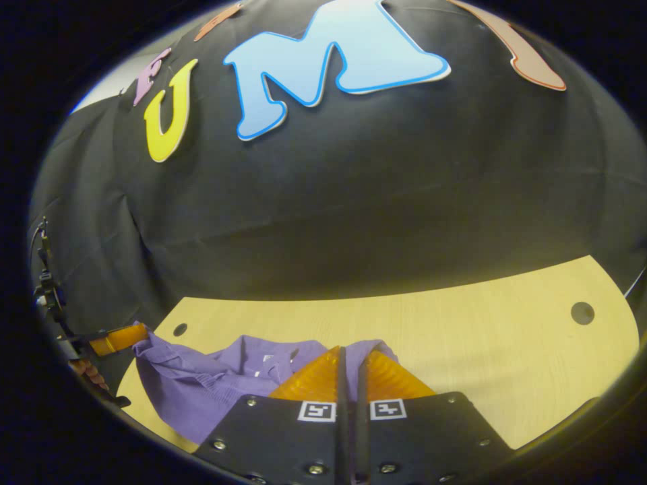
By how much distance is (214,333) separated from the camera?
1.246ft

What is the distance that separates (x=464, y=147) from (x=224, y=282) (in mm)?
611

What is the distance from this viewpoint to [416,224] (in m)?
0.283

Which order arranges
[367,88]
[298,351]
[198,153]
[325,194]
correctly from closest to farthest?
[367,88] → [298,351] → [325,194] → [198,153]

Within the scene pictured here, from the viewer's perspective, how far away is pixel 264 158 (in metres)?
0.324

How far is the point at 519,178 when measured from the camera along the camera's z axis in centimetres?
19.1

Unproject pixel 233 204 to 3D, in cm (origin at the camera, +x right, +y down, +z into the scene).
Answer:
(-18.0, -8.5, 39.8)

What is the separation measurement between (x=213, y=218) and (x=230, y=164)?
5.80 inches

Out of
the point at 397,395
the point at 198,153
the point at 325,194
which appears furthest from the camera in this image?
the point at 198,153

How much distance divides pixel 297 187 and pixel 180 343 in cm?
46.2

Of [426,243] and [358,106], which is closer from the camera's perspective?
[358,106]

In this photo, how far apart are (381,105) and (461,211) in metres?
0.195

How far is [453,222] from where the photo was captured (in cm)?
26.1

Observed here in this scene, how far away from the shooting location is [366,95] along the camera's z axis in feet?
0.699

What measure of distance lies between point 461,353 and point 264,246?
38.6cm

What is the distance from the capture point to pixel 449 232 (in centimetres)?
27.1

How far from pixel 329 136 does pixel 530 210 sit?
1.044 feet

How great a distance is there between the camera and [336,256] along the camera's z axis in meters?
0.361

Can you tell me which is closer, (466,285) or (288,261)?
(466,285)

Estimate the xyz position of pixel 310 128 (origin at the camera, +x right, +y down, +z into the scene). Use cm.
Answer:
(-2.4, -18.3, 26.8)

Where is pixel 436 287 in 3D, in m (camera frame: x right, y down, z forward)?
(0.191, 0.088, 0.325)

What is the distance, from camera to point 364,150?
0.256 metres

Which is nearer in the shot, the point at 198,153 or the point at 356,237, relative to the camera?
the point at 356,237
